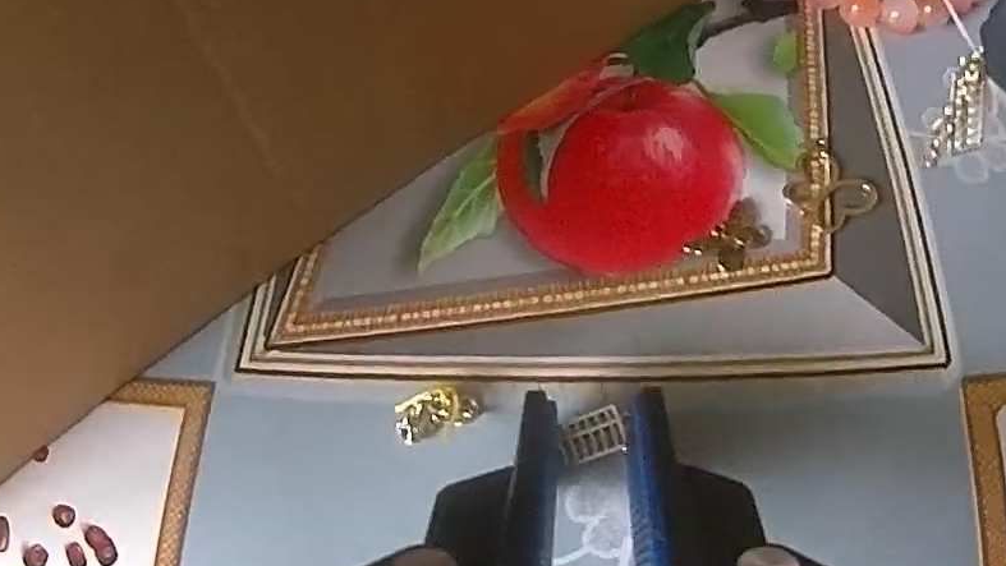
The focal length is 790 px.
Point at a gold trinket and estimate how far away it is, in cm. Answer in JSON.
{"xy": [433, 414], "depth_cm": 12.9}
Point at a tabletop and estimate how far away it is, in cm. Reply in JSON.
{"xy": [836, 433], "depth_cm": 12.2}
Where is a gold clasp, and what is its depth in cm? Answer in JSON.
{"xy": [830, 197], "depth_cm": 14.8}
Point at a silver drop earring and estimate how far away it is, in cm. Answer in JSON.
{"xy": [960, 114], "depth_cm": 15.6}
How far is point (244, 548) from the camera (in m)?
0.118
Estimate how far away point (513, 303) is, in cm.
14.1
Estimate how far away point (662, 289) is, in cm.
14.0
